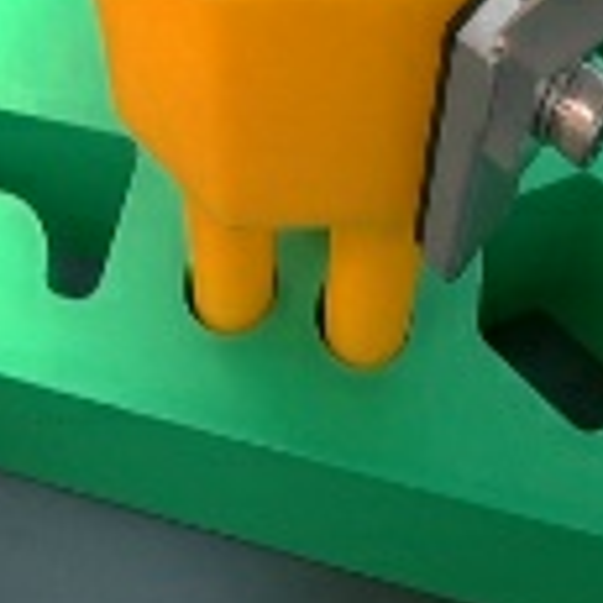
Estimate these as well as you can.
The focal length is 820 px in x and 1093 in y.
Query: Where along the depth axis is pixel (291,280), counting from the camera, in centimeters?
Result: 19.4 cm
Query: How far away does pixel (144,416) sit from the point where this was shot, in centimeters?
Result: 18.1 cm
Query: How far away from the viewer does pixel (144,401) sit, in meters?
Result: 0.181 m
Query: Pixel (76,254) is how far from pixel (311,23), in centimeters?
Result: 15.5 cm
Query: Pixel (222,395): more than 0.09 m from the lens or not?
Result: yep
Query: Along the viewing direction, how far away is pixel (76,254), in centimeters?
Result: 25.2 cm
